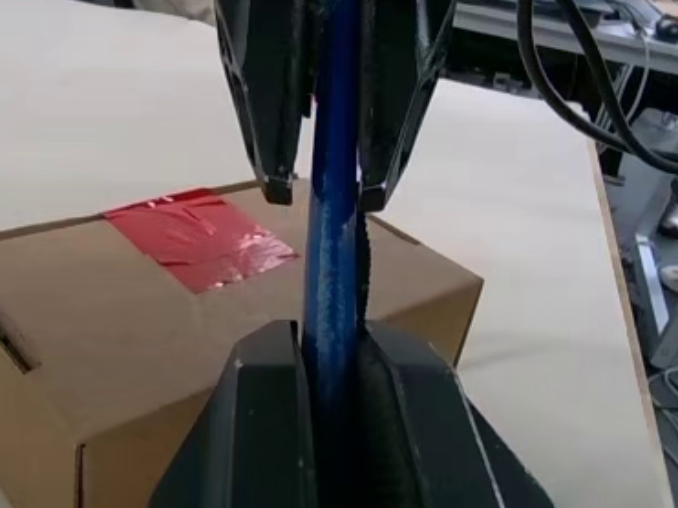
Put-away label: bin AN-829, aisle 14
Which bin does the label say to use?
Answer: The label says bin AN-829.
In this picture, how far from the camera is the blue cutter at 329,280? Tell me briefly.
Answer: Its depth is about 91 mm.
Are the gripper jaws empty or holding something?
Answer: holding something
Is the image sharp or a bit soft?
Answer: a bit soft
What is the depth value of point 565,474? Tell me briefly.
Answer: Estimated at 255 mm.
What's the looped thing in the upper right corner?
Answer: It's a thick black cable.
